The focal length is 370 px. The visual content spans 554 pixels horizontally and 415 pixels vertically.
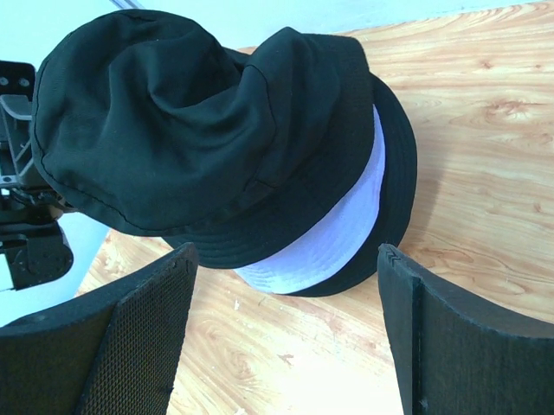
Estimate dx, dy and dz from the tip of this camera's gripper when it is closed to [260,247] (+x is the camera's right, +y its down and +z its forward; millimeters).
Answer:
(-16, 12, 134)

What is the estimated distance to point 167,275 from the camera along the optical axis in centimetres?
11.7

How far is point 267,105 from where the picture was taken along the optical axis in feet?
0.753

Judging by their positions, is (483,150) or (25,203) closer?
(483,150)

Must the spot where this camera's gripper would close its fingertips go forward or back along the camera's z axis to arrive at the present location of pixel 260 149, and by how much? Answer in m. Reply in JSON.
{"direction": "forward", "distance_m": 0.083}

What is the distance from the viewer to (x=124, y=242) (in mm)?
809

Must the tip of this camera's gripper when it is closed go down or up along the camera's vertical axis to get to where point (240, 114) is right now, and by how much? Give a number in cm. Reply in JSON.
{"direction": "up", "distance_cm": 7.4}

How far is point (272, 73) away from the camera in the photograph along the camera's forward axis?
0.232 m

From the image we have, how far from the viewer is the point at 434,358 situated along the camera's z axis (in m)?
0.084

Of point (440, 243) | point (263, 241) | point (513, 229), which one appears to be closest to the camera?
point (263, 241)

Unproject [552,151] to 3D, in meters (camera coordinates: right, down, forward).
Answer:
(0.271, -0.055, 0.344)

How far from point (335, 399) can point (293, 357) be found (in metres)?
0.071

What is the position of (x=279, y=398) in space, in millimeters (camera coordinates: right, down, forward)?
(3, 220, 430)

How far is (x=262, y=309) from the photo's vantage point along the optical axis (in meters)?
0.497

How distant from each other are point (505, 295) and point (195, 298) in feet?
1.420

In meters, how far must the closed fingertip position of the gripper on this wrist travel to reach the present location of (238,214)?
0.121

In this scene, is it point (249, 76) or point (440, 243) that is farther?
point (440, 243)

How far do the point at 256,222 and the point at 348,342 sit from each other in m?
0.210

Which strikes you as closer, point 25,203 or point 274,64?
point 274,64

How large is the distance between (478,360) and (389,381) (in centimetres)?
33.9

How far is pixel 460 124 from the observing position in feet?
1.370

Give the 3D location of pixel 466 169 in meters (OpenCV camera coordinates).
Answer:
(0.208, -0.041, 0.394)

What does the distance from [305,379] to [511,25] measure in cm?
48.5

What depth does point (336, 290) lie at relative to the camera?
0.383 m

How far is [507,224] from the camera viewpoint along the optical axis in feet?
1.134

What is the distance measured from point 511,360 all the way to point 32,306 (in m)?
0.969

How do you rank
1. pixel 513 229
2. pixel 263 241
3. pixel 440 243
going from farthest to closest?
pixel 440 243
pixel 513 229
pixel 263 241
